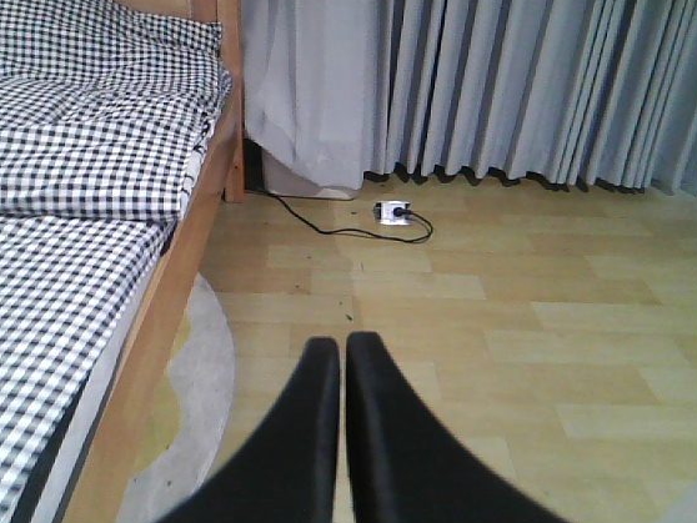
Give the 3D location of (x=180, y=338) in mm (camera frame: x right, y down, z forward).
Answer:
(-400, 184, 1492)

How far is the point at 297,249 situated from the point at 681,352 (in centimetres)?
106.9

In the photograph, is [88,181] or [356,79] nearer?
[88,181]

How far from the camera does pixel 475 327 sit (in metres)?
1.637

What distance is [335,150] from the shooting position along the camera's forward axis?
2.054m

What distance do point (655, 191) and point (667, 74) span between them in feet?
1.571

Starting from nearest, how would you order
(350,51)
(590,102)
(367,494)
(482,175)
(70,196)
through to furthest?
(367,494)
(70,196)
(350,51)
(590,102)
(482,175)

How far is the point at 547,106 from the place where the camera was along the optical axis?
7.235ft

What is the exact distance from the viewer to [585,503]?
121.7cm

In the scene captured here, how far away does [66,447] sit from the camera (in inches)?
27.42

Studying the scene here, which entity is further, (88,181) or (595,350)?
(595,350)

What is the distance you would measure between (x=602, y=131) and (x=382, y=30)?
0.867m

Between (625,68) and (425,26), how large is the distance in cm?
69.5

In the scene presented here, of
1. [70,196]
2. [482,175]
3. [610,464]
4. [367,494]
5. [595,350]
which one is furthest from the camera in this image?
[482,175]

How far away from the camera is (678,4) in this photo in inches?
78.87

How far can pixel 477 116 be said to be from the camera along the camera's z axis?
222.8 centimetres

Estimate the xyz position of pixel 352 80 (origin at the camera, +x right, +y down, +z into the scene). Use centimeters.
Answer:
(1.5, -58.3, 196.2)

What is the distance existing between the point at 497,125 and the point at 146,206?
5.052 feet

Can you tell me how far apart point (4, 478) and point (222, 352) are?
0.857 meters

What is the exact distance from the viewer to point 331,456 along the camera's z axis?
0.272 ft

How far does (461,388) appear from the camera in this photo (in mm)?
1446

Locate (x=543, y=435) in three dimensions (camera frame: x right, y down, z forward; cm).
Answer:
(41.3, 36.6, 134.9)

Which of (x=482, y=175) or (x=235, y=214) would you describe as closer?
(x=235, y=214)
